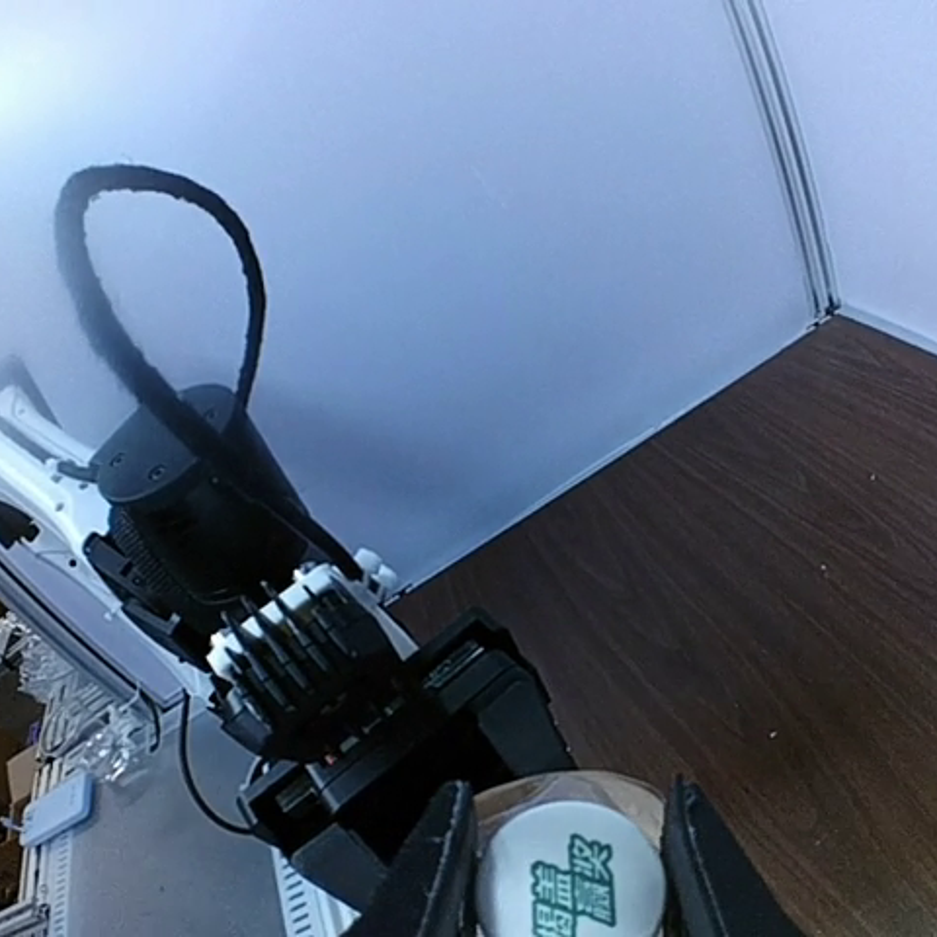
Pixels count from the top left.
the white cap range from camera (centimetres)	7.5
